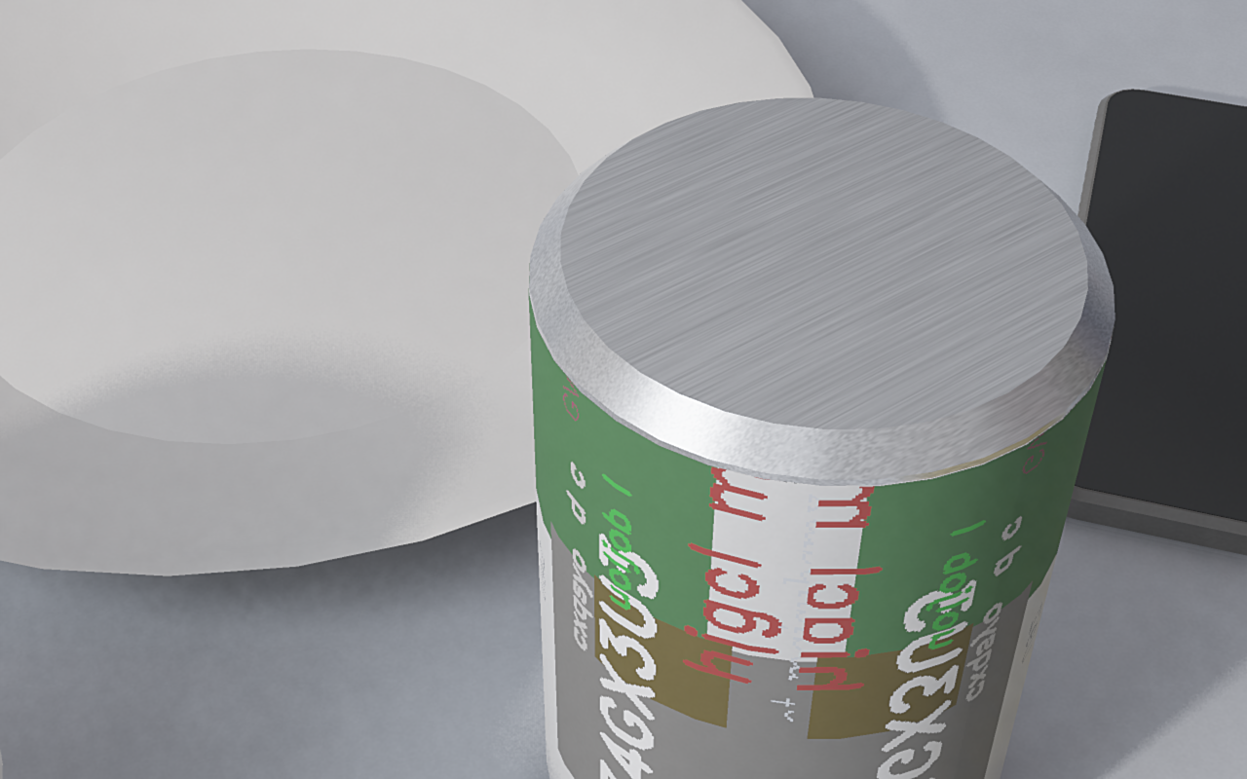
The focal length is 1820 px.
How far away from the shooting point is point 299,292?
1.264 feet

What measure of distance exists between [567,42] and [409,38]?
4.1 centimetres

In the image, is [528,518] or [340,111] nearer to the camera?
[528,518]

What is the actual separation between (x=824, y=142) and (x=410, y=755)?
0.420ft

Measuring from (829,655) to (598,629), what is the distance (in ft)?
0.109

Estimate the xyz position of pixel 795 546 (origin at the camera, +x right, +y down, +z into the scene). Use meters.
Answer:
(0.020, 0.018, 0.213)

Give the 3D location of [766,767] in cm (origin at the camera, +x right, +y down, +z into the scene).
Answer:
(1.9, 5.1, 24.3)

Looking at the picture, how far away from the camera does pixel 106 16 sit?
0.452 m

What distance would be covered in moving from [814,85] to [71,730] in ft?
0.791

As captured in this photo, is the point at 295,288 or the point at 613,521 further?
the point at 295,288

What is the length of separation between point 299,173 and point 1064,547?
0.191 metres

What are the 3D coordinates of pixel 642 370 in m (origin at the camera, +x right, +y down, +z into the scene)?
(0.002, -0.002, 0.212)

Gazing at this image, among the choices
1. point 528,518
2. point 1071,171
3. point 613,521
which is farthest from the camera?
point 1071,171

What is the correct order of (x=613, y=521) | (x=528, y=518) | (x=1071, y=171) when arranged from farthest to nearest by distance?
(x=1071, y=171), (x=528, y=518), (x=613, y=521)

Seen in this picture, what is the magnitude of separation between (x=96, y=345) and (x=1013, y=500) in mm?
221

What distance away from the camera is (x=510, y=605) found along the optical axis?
1.077 feet

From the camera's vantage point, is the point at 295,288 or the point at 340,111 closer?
the point at 295,288

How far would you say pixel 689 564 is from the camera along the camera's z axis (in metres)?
0.220

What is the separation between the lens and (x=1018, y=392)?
210 millimetres

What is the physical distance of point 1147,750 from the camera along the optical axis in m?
0.306

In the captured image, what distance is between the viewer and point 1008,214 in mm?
234

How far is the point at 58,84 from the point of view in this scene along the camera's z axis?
43.8 centimetres

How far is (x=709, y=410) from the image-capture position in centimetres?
20.7
